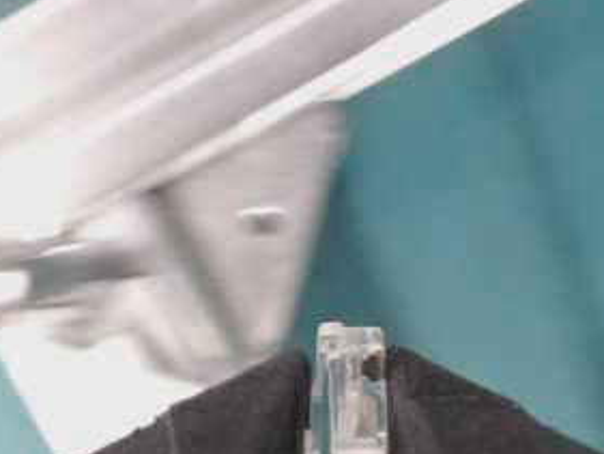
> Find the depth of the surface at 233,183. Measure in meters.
0.186 meters.
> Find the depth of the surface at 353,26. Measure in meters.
0.178 meters.
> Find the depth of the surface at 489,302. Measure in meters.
0.227 meters.
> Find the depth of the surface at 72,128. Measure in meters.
0.181 meters.
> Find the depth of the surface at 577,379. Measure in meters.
0.225 meters.
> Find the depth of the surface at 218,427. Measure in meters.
0.112 meters.
